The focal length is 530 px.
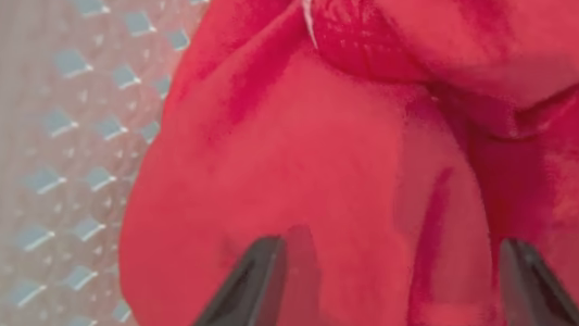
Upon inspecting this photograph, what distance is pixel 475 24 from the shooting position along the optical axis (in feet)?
0.361

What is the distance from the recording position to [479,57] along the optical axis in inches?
4.33

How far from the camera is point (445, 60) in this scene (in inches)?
4.43

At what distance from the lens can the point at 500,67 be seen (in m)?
0.108

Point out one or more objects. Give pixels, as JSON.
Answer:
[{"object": "clothing", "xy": [356, 176]}]

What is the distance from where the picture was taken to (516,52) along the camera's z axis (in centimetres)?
10.7

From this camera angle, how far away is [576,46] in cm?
10.4

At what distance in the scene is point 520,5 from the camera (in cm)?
10.6

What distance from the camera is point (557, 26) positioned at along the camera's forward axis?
4.13 inches
